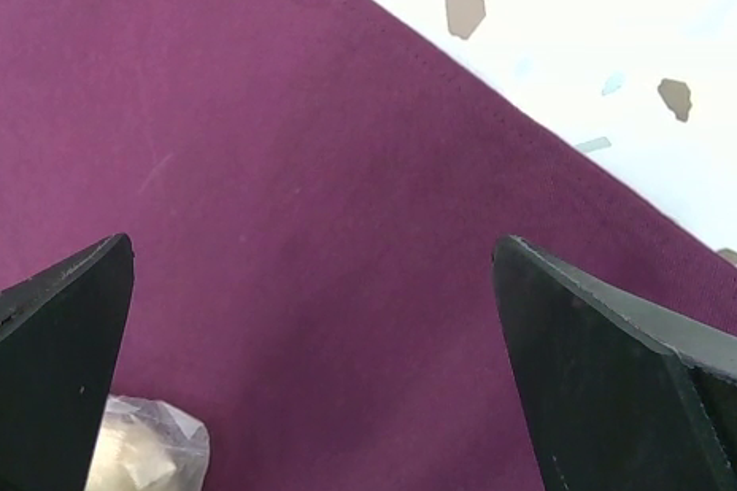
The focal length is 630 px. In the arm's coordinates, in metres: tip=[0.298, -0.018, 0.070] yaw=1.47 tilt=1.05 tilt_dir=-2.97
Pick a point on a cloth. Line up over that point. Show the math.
Cloth: at (99, 50)
Going straight down, the gripper lands at: (384, 252)
Error right in the image ≈ -0.115 m
Error up in the image ≈ 0.079 m
Image right, in the arm's axes = (cos(yaw), sin(yaw)) = (cos(1.47), sin(1.47)) = (0.101, 0.995)
Image up, in the arm's axes = (-sin(yaw), cos(yaw)) = (-0.995, 0.101)
Move = error right × image right + error up × image up = -0.115 × (0.101, 0.995) + 0.079 × (-0.995, 0.101) = (-0.090, -0.106) m
Target = tip + move = (0.298, -0.018) + (-0.090, -0.106) = (0.208, -0.124) m
Length of the move = √((-0.090)² + (-0.106)²) = 0.139 m
Lined up before moving (within 0.02 m)? 0.139 ≥ 0.02, so no
